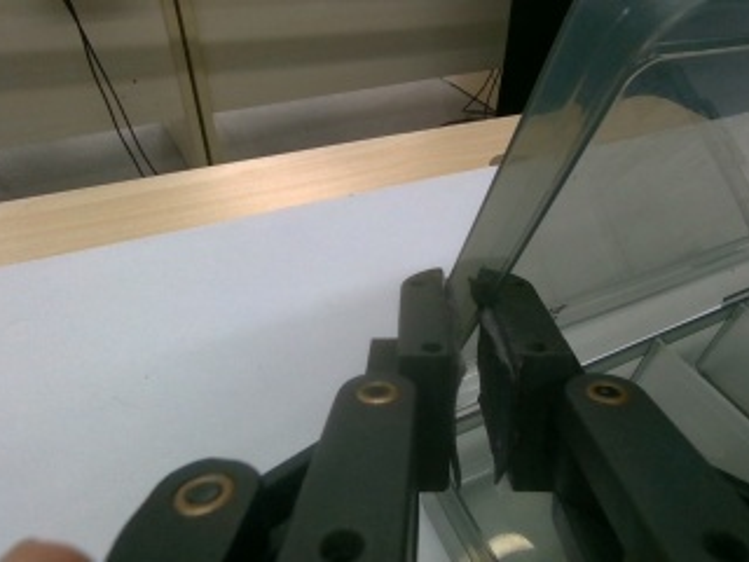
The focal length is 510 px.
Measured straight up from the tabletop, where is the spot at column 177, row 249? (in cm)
0.0

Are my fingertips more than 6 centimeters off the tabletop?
yep

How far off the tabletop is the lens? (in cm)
17.6

